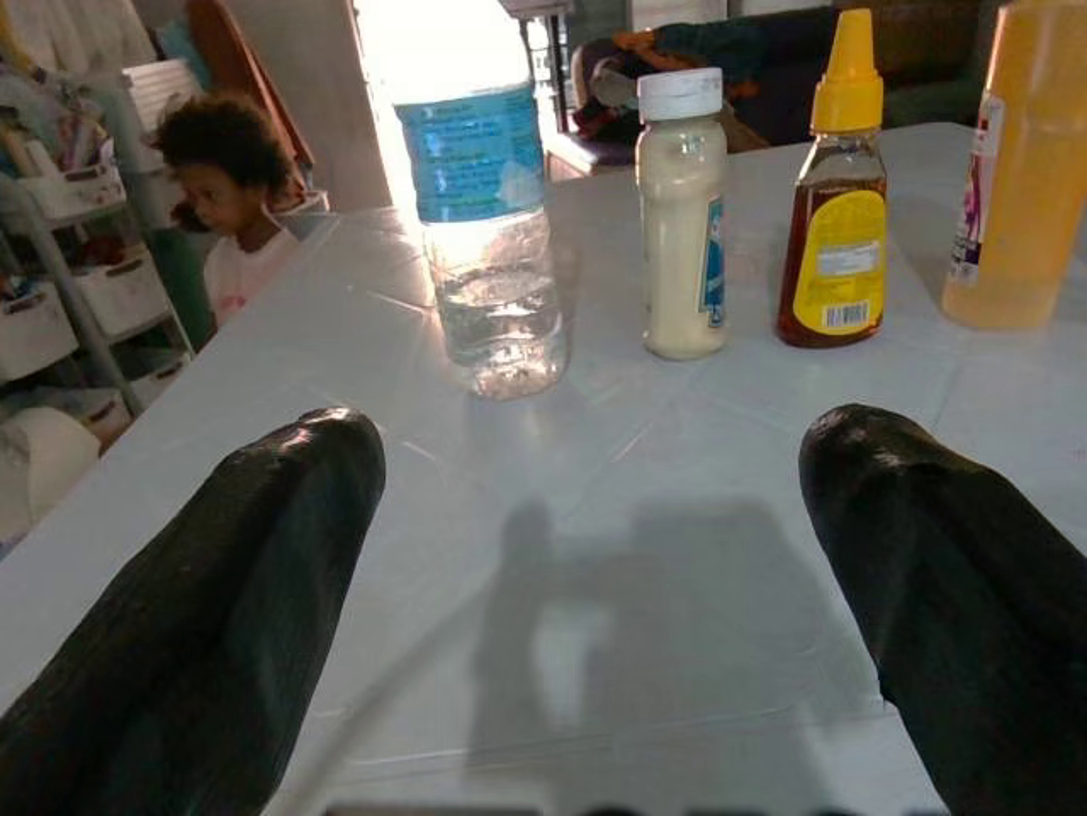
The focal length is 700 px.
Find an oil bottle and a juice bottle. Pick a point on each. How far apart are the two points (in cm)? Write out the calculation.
Oil bottle: pixel (836, 262), depth ≈ 33.7 cm
Juice bottle: pixel (1028, 160), depth ≈ 31.8 cm
Offset across the image ≈ 9.1 cm
Depth offset = 33.7 − 31.8 = 1.9 cm
Total distance = √(offset across the image² + depth offset²) = √(9.1² + 1.9²) = 9.3 cm
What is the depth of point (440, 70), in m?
0.289
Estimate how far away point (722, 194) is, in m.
0.339
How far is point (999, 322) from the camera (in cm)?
35.5
